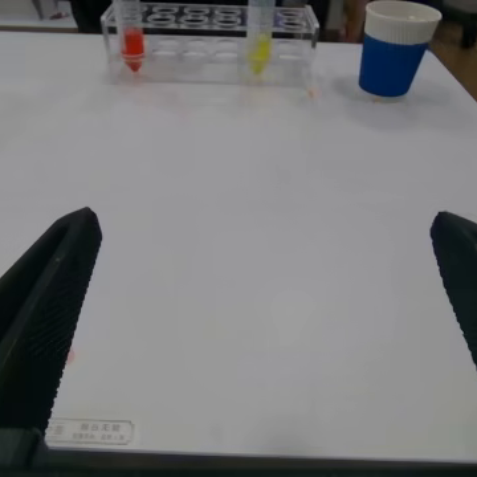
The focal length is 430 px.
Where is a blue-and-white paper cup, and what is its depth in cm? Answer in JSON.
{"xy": [403, 21], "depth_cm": 42.9}
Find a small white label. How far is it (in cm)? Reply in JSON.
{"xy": [68, 431], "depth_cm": 21.1}
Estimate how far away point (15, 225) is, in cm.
32.2
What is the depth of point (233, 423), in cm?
21.6
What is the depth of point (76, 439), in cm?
20.8
